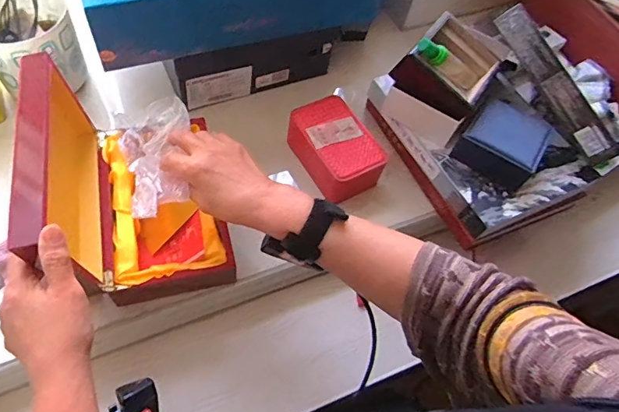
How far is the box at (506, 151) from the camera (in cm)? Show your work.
Endpoints: (466, 128), (536, 171)
Actual span ≈ 10.1 cm
Span in pixels = √((536 - 466)² + (171 - 128)²) = 82 px
Focal length ≈ 440 px
Distance from the camera = focal length × actual span / span in pixels = 440 × 10.1 / 82 = 54.2 cm
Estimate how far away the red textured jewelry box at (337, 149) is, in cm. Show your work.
Endpoints: (306, 104), (367, 190)
Actual span ≈ 14.3 cm
Span in pixels = √((367 - 306)² + (190 - 104)²) = 105 px
Distance from the camera = focal length × actual span / span in pixels = 440 × 14.3 / 105 = 59.9 cm
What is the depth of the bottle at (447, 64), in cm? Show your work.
Endpoints: (420, 40), (473, 85)
Actual span ≈ 8.7 cm
Span in pixels = √((473 - 420)² + (85 - 40)²) = 70 px
Distance from the camera = focal length × actual span / span in pixels = 440 × 8.7 / 70 = 54.7 cm
